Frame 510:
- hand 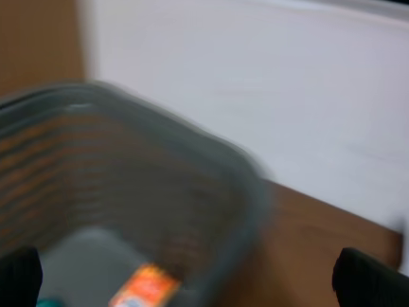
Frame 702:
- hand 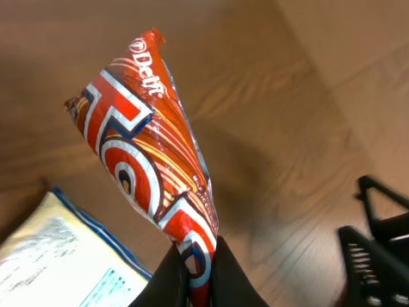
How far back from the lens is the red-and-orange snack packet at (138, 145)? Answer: Approximately 83 millimeters.
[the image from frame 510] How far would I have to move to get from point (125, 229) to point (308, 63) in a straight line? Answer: My estimate is 401 millimeters.
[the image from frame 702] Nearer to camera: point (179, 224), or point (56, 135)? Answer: I'd say point (179, 224).
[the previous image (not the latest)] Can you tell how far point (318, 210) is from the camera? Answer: Maybe 643 millimeters.
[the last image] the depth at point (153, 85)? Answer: That's 87 millimeters.
